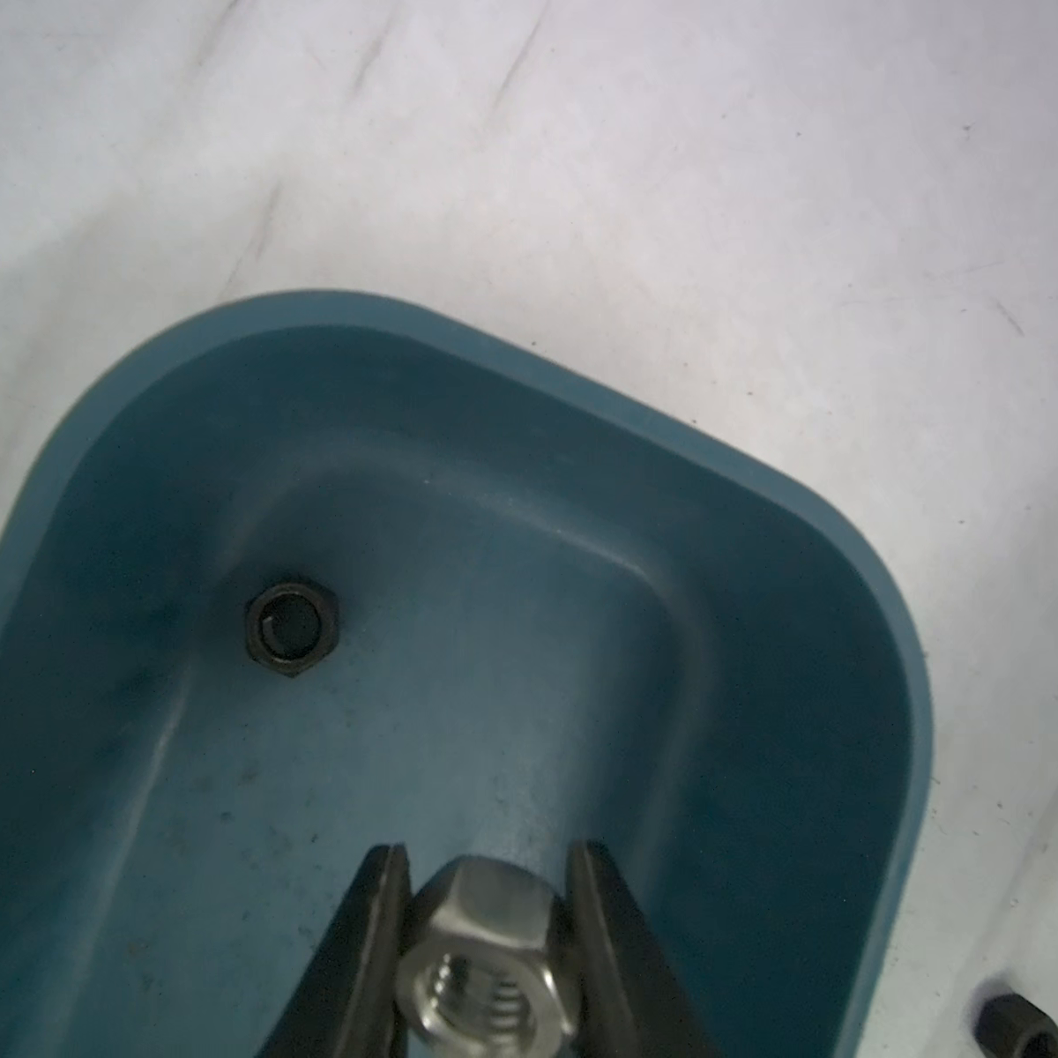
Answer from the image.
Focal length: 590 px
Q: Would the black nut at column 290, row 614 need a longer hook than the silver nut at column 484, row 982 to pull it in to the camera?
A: yes
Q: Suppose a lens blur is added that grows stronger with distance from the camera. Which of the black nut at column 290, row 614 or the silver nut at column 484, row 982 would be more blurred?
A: the black nut
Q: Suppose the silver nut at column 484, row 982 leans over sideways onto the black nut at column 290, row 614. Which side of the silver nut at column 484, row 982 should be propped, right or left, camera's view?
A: left
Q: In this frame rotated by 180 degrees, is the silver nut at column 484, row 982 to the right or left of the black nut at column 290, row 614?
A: left
